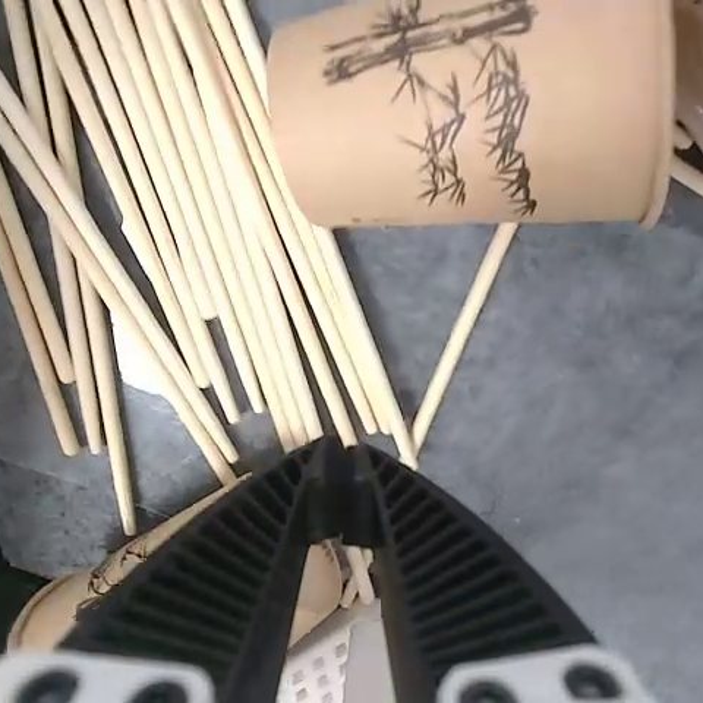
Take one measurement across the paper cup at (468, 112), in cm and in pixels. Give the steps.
Actual size ≈ 8.9 cm
Edge pixels: (273, 114), (673, 110)
Size in pixels = √((673 - 273)² + (114 - 110)²) = 400 px
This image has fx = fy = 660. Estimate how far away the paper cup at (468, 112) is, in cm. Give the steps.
Depth = focal length × actual size / size in pixels = 660 × 8.9 / 400 = 14.7 cm
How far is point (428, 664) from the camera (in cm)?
8.1
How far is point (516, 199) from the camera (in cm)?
15.9
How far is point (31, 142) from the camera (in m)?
0.210
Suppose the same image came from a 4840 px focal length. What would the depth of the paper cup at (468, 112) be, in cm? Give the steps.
Depth = focal length × actual size / size in pixels = 4840 × 8.9 / 400 = 107.7 cm
